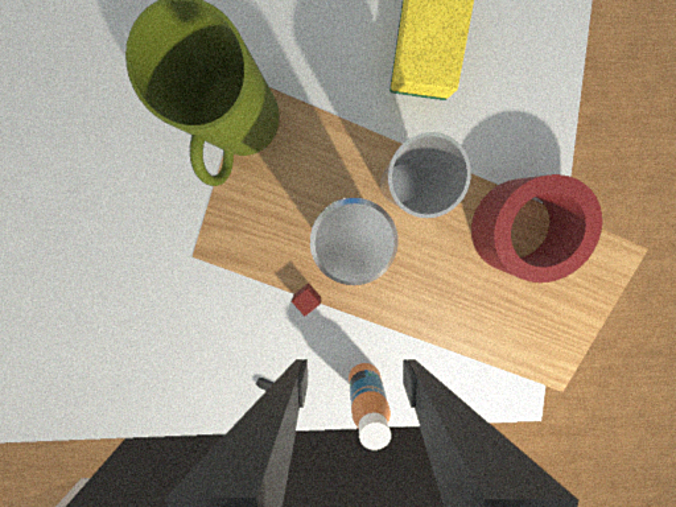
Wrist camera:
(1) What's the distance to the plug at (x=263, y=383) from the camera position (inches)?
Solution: 13.8
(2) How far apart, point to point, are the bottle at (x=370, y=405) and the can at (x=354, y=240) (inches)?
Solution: 7.4
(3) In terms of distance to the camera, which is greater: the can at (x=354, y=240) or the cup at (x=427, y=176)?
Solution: cup
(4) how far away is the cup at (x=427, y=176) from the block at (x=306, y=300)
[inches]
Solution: 7.3
